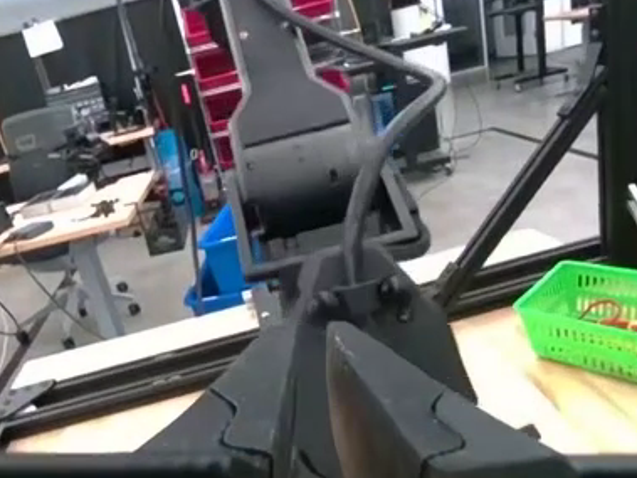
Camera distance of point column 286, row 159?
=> Point column 286, row 159 sits 10.2 in from the camera.
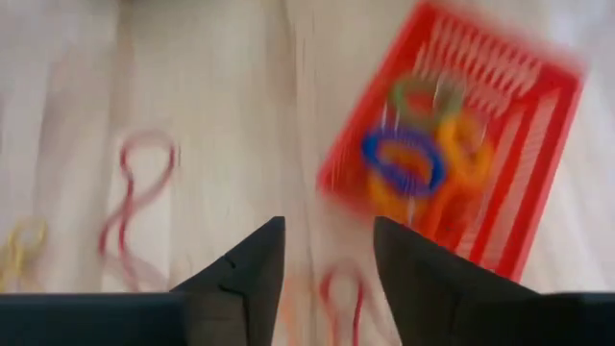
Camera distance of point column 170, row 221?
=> Point column 170, row 221 sits 8.5 in from the camera.
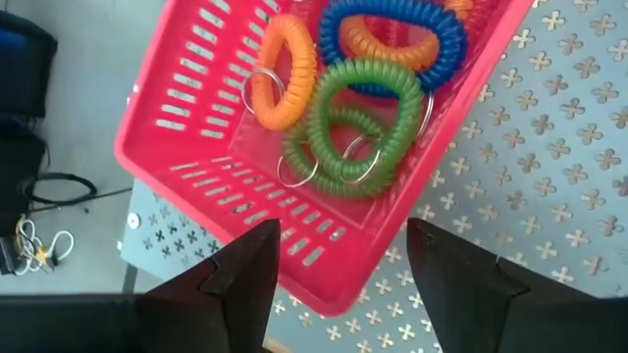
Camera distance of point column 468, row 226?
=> Point column 468, row 226 sits 10.8 in from the camera.
